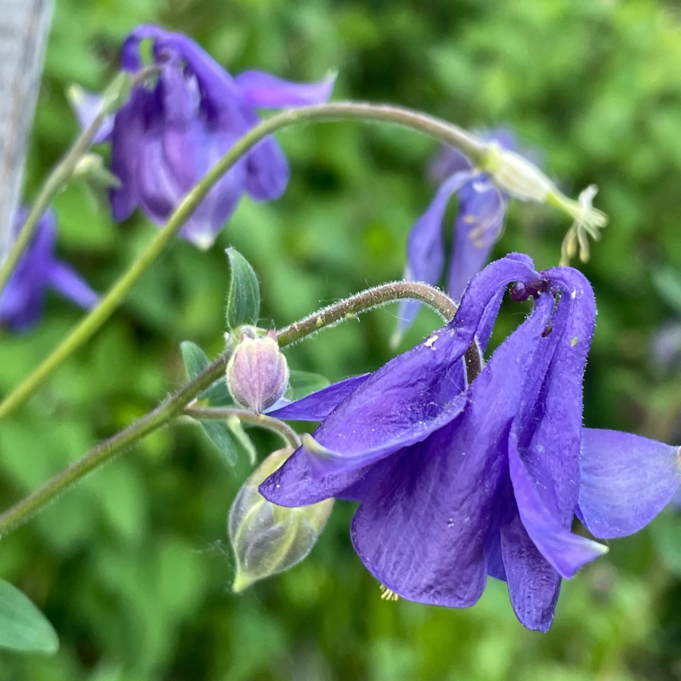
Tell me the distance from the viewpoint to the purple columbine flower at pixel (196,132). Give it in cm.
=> 21.2
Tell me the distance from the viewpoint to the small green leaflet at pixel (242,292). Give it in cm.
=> 16.2
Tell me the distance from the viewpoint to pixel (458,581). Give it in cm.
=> 13.4
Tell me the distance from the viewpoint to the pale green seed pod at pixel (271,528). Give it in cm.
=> 16.1
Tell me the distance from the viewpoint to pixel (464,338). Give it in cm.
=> 14.1
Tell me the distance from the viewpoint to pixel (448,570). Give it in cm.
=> 13.4
